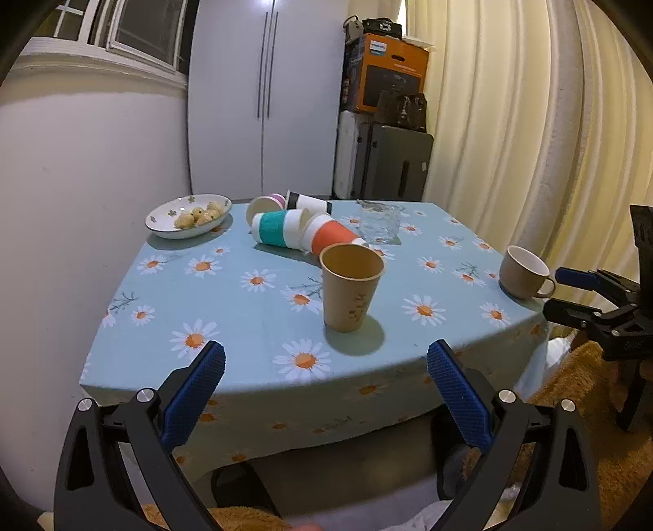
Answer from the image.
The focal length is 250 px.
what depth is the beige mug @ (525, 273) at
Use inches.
13.3 in

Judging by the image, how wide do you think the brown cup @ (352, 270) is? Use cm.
5.6 cm

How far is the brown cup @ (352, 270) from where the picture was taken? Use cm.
29.9 cm

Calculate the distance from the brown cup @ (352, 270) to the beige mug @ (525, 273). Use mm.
312 mm

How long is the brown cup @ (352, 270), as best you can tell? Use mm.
103 mm

